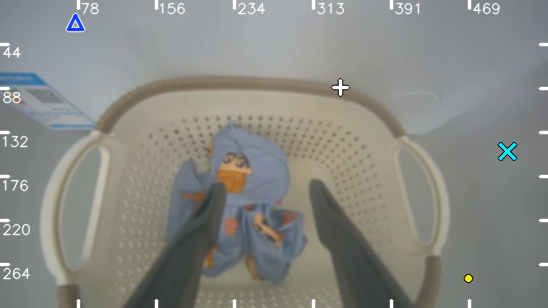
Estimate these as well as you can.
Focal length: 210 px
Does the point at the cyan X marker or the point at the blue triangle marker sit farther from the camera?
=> The point at the cyan X marker
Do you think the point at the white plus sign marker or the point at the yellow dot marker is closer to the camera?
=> The point at the white plus sign marker
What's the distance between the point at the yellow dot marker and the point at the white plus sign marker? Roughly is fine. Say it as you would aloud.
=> Thirty-one centimetres
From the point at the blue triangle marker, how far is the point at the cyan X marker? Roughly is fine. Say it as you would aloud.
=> Sixty-one centimetres
